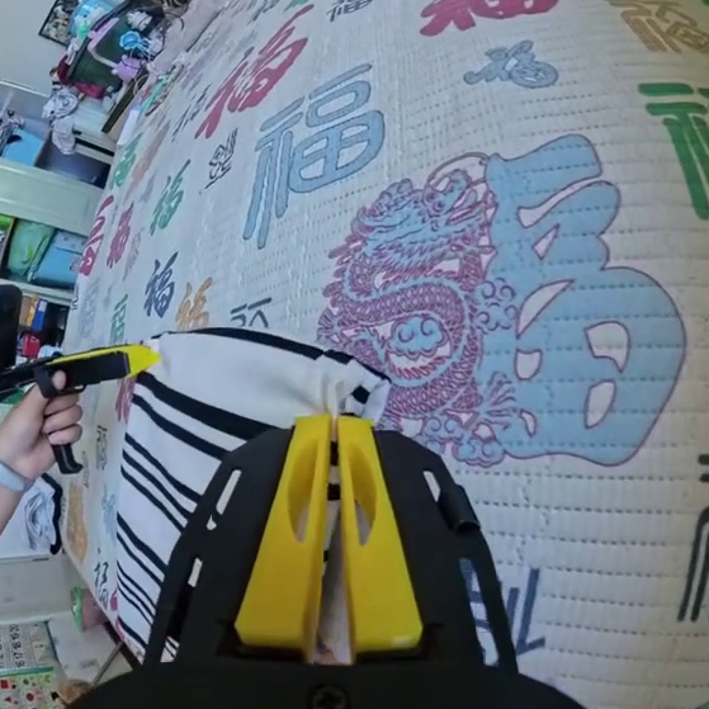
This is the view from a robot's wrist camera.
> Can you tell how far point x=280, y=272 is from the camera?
21.4 centimeters.
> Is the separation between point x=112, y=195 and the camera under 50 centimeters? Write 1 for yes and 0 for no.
0
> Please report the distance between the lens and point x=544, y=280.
12.9 centimeters.
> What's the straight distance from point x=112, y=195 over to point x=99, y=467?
58.4 centimeters.
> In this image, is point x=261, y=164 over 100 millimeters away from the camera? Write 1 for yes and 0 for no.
1
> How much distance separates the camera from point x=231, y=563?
6.2 centimeters.
